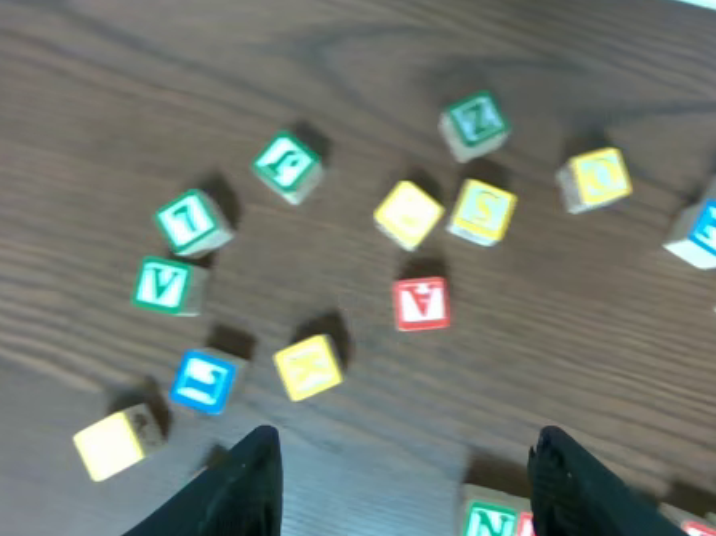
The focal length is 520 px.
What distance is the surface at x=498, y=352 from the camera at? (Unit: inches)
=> 12.9
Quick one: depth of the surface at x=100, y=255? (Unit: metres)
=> 0.351
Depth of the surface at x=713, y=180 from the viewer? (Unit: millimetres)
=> 320
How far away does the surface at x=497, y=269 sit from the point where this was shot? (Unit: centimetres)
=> 33.3
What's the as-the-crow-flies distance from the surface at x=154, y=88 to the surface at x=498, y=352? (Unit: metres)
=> 0.287
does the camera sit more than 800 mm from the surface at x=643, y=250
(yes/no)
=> no
